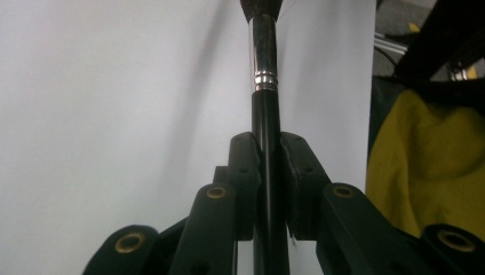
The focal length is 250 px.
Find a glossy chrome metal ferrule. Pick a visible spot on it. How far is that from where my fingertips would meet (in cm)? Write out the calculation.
Where the fingertips would meet: at (265, 151), depth ≈ 11.2 cm
Glossy chrome metal ferrule: at (261, 23), depth ≈ 10.7 cm
Forward = object depth - fingertip depth = 10.7 - 11.2 = -0.5 cm
Right of the fingertips ≈ -0.2 cm
Down from the fingertips ≈ -5.6 cm
Total distance = √(forward² + right² + down²) = √((-0.5)² + (-0.2)² + (-5.6)²) = 5.6 cm
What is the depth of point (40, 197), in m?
0.138
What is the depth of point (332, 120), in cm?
18.8
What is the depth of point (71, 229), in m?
0.135
